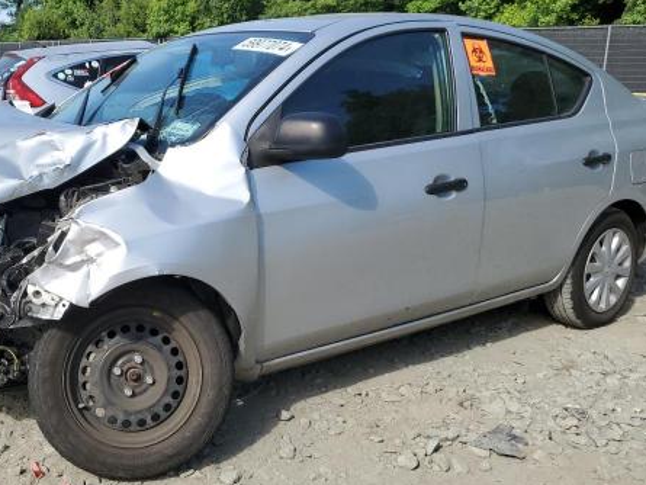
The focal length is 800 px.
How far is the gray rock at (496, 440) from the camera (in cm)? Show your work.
Edge pixels: (475, 438), (525, 457)
Physical size: about 23.6 cm
Size in the image = sqrt((525 - 475)^2 + (457 - 438)^2) = 53 px
Depth = focal length * physical size / size in the image = 800 * 23.6 / 53 = 356.2 cm
